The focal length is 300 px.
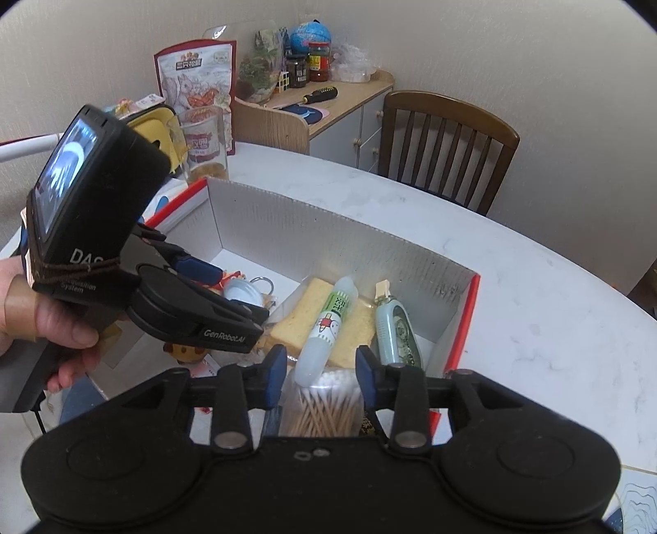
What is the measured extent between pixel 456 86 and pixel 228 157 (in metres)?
0.773

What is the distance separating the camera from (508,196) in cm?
94.8

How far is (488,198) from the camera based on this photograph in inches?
35.62

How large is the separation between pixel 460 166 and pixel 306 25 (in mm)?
713

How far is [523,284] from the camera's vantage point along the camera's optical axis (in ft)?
1.127

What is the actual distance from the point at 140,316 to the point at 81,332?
3.3 cm

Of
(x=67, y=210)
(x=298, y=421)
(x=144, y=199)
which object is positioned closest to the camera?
(x=67, y=210)

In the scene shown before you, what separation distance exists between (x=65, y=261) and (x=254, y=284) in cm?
25.8

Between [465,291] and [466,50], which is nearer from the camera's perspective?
[465,291]

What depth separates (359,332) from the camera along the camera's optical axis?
24.9 centimetres

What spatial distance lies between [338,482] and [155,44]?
0.763m

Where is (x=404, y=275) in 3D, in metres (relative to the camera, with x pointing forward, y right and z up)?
(0.253, 0.070, 0.005)

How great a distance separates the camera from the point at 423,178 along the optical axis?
1.032 m

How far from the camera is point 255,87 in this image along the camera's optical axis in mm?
629

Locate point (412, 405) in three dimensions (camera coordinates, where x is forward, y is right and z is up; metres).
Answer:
(0.072, 0.023, -0.032)

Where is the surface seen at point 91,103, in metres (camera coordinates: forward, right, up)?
(0.387, -0.444, 0.343)

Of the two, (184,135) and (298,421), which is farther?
(184,135)

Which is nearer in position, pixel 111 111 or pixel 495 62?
pixel 111 111

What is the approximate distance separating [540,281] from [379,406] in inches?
14.98

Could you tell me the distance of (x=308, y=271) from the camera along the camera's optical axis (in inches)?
12.45

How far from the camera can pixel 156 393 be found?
7.7 centimetres

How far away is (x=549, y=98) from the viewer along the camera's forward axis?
0.628 meters

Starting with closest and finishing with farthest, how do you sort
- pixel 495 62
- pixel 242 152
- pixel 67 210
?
1. pixel 67 210
2. pixel 242 152
3. pixel 495 62
